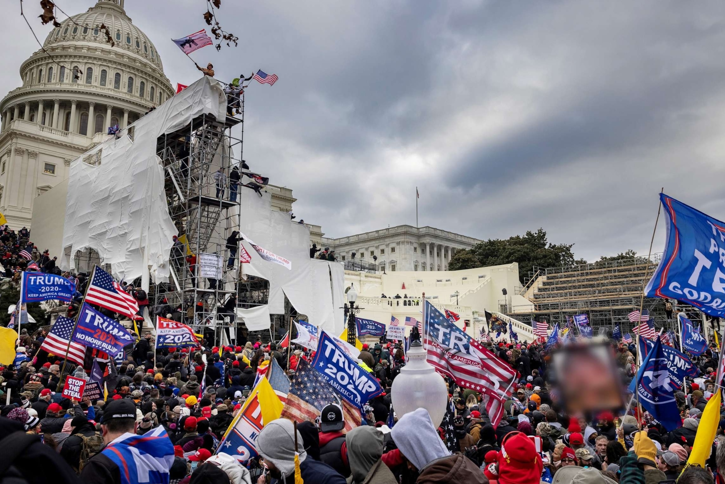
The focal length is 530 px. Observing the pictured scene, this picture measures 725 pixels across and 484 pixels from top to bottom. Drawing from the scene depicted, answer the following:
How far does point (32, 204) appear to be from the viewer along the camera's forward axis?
5281 cm

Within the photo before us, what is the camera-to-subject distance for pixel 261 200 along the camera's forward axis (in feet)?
101

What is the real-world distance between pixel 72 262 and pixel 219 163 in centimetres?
1507

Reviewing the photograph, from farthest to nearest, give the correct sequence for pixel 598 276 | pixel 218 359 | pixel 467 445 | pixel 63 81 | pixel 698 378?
pixel 63 81
pixel 598 276
pixel 218 359
pixel 698 378
pixel 467 445

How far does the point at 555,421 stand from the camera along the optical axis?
7.56 m

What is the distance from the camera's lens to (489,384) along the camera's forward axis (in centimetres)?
672

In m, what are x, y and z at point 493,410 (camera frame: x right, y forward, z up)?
(1.65, 6.62, -2.11)

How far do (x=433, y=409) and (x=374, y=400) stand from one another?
14.5 feet

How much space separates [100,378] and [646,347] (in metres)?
9.23

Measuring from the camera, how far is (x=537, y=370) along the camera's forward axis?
15.3 meters

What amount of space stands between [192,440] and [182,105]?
81.1 feet

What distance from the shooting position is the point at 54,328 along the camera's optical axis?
993cm

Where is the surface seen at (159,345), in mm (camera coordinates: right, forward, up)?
(-4439, 11718, -2274)

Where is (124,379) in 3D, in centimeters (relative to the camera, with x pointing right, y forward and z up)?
(-431, 971, -249)

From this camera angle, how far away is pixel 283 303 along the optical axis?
2879 cm

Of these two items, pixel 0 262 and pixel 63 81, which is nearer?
pixel 0 262

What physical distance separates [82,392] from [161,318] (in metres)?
4.00

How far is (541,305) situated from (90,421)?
45.6m

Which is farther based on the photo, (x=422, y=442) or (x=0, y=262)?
(x=0, y=262)

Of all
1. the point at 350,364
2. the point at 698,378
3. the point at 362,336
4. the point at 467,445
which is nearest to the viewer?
the point at 467,445

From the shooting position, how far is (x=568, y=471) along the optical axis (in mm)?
3321

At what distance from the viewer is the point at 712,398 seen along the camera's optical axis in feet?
14.0
